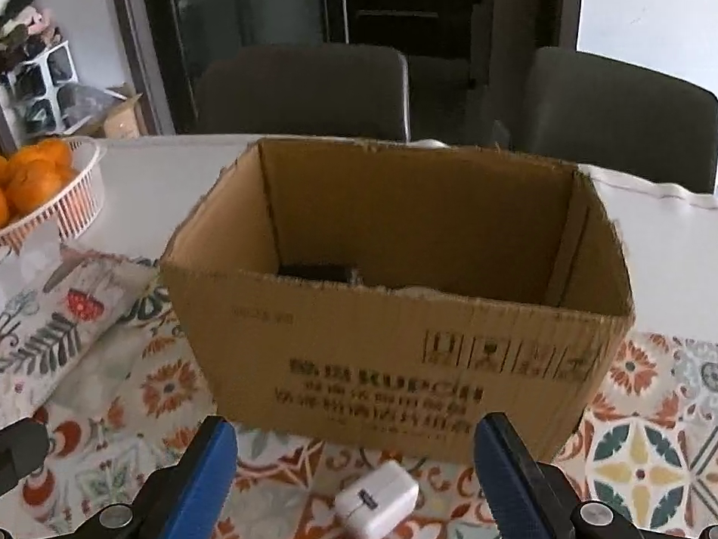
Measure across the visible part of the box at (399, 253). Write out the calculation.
Real size ≈ 20.0 cm
Edge pixels: (388, 448), (406, 146)
Size in the image = √((406 − 388)² + (448 − 146)²) = 303 px
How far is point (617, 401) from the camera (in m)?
0.318
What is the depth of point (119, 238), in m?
0.508
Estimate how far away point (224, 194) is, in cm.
28.1
